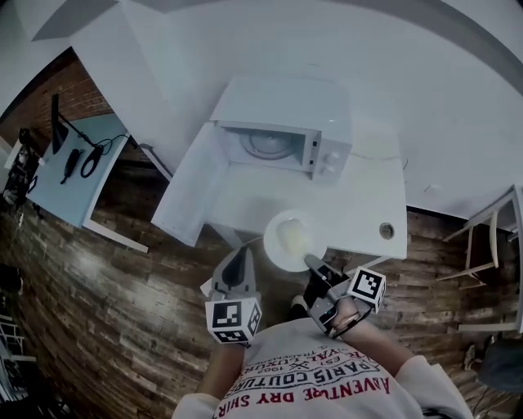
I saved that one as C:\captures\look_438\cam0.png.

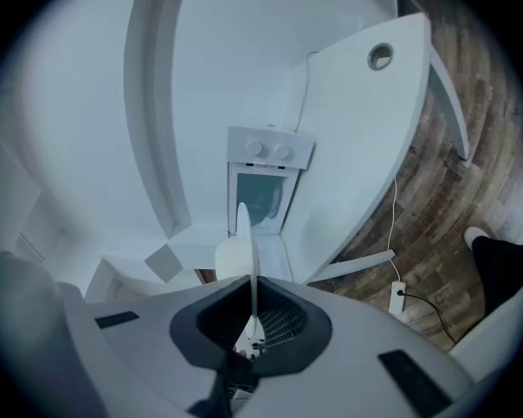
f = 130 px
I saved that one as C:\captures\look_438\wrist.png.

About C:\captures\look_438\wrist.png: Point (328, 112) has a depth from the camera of 289 millimeters.
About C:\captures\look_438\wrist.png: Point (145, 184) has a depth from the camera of 556 millimeters.
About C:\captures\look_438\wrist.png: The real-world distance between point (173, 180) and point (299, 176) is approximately 737 millimeters.
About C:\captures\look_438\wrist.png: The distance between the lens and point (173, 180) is 716 millimeters.
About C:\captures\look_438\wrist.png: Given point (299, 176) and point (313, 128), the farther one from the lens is point (299, 176).
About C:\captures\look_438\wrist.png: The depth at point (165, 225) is 779 millimeters.
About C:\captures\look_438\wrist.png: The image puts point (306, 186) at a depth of 426 millimeters.
